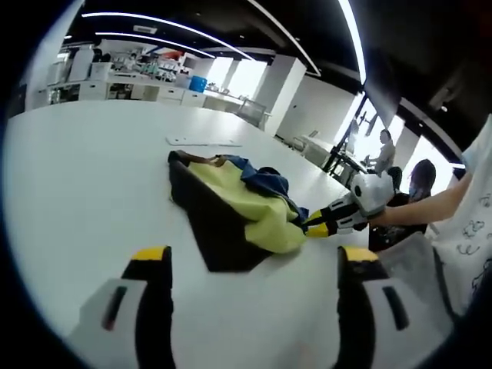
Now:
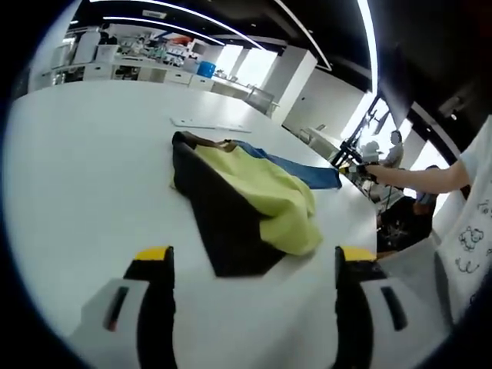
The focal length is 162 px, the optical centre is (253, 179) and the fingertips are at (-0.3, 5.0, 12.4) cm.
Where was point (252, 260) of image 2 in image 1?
[241, 258]
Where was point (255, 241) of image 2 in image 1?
[242, 242]
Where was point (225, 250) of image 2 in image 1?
[216, 251]
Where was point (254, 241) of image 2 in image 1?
[241, 242]
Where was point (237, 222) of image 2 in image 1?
[226, 227]
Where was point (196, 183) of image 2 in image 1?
[190, 196]
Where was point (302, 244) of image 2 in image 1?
[283, 243]
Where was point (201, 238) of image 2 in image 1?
[196, 243]
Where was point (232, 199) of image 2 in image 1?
[221, 207]
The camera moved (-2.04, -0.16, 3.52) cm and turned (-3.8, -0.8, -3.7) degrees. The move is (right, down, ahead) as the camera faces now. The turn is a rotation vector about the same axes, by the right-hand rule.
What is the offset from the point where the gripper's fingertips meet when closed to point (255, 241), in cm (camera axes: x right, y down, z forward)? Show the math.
Match in image 1: (242, 242)
Lens distortion: too large to triangulate
Depth ≈ 18.6 cm
Right of the camera ≈ 0.3 cm
Down from the camera ≈ 7.5 cm
Offset = (right, down, depth) − fingertips = (0.3, 7.5, 18.6) − (-0.3, 5.0, 12.4) = (0.6, 2.5, 6.2) cm
Between the fingers? no
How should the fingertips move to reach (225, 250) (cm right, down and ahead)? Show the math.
Match in image 1: (216, 251)
Lens distortion: too large to triangulate
Depth ≈ 16.7 cm
Right of the camera ≈ -3.1 cm
Down from the camera ≈ 7.9 cm
Offset = (right, down, depth) − fingertips = (-3.1, 7.9, 16.7) − (-0.3, 5.0, 12.4) = (-2.8, 2.9, 4.3) cm
Between the fingers? no
